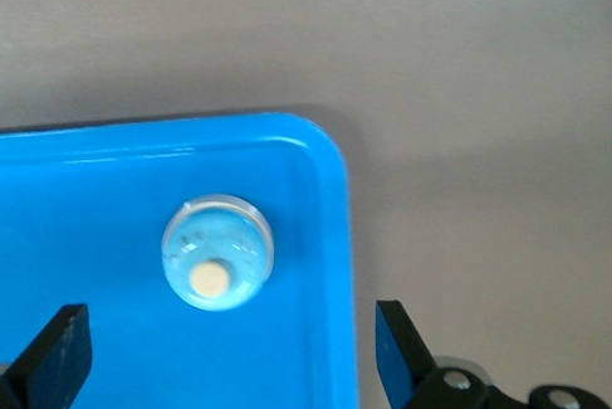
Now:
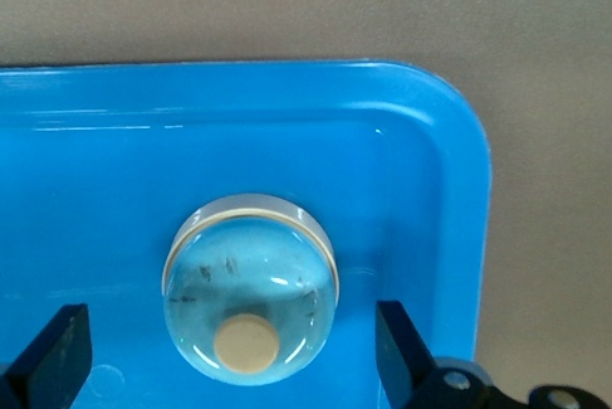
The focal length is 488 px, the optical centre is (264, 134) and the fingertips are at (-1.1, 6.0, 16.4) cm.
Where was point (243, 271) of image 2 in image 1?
[207, 238]
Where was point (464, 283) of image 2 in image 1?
[339, 245]
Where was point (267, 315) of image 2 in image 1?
[221, 262]
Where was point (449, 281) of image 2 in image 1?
[330, 243]
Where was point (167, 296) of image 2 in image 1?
[164, 254]
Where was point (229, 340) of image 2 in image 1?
[200, 278]
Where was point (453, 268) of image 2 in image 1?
[331, 235]
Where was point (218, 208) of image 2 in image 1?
[194, 203]
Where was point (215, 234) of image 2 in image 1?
[191, 218]
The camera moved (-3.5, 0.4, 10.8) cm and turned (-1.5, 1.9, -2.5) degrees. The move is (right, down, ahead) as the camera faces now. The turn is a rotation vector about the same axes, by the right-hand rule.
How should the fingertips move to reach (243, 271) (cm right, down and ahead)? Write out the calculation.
Same point in image 1: (207, 238)
Lens distortion: small
Without the rotation = (207, 238) rotated by (1.5, -1.9, 2.5) degrees = (187, 222)
Shift in x = 187 - 243 = -56 px
Pixels from centre = 187 - 264 = -77 px
Depth = (focal length * move right - pixels from centre * move ahead) / shift = (488 * (-3.5) - (-77) * 10.8) / (-56) = (-1708 - (-831.6)) / (-56) = -876.4 / (-56) = 15.7 cm
Right of the camera = (x - centre x) * depth / focal length = (243 - 264) * 15.7 / 488 = -0.7 cm
Down from the camera = (y - centre y) * depth / focal length = (271 - 134) * 15.7 / 488 = 4.4 cm
Offset = (right, down, depth) - fingertips = (-0.7, 4.4, 15.7) - (-1.1, 6.0, 16.4) = (0.4, -1.6, -0.7) cm
If I closed now, would that point be between the fingertips? maybe
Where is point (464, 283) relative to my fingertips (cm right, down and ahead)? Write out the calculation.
Same point in image 1: (339, 245)
Lens distortion: small
Without the rotation = (339, 245) rotated by (1.5, -1.9, 2.5) degrees = (318, 234)
Shift in x = 318 - 464 = -146 px
Pixels from centre = 318 - 264 = 54 px
Depth = (focal length * move right - pixels from centre * move ahead) / shift = (488 * (-3.5) - 54 * 10.8) / (-146) = (-1708 - 583.2) / (-146) = -2291.2 / (-146) = 15.7 cm
Right of the camera = (x - centre x) * depth / focal length = (464 - 264) * 15.7 / 488 = 6.4 cm
Down from the camera = (y - centre y) * depth / focal length = (283 - 134) * 15.7 / 488 = 4.8 cm
Offset = (right, down, depth) - fingertips = (6.4, 4.8, 15.7) - (-1.1, 6.0, 16.4) = (7.5, -1.2, -0.7) cm
If I closed now, would that point be between the fingertips? no
